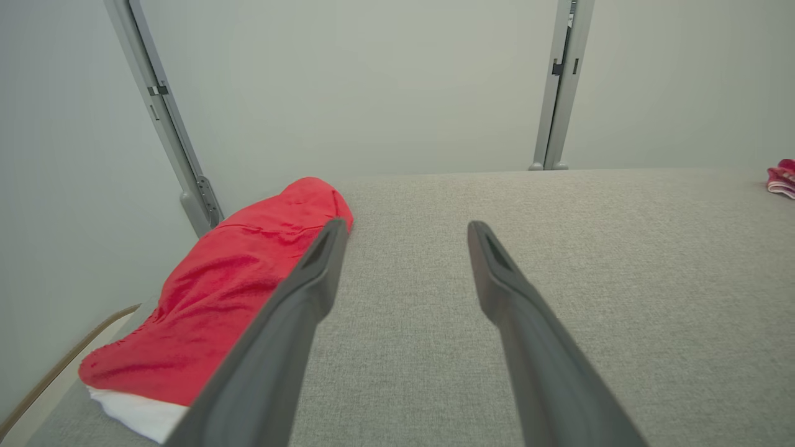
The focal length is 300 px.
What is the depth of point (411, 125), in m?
0.800
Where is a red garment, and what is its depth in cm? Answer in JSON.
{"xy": [158, 365], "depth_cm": 20.3}
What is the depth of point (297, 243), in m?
0.295
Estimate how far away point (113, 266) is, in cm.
56.6
